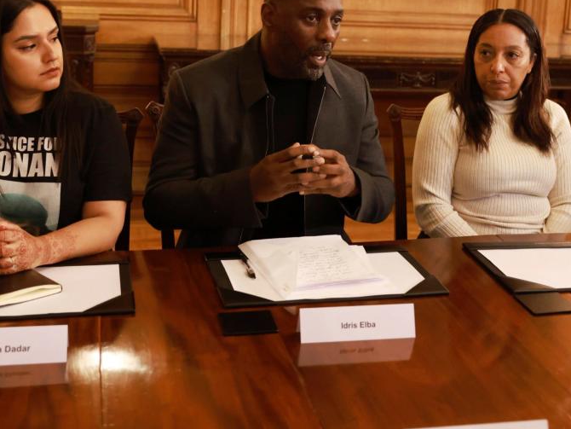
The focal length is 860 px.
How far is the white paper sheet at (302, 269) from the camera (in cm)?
163.4
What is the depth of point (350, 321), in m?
1.373
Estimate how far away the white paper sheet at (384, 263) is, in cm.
157.6
